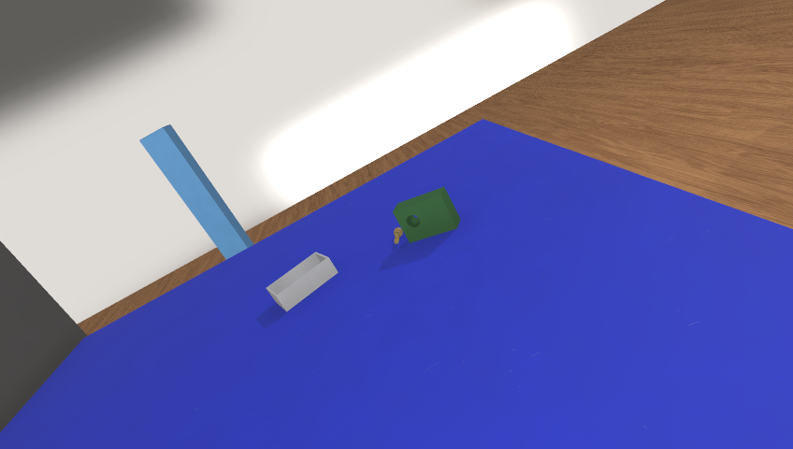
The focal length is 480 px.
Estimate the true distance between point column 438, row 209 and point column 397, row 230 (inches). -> 3.2 inches
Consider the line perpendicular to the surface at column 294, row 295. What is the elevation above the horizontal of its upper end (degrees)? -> 0°
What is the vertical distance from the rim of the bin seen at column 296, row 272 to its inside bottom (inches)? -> 0.8 inches
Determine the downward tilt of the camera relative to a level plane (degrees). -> 20°
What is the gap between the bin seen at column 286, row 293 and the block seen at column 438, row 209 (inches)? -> 3.9 inches
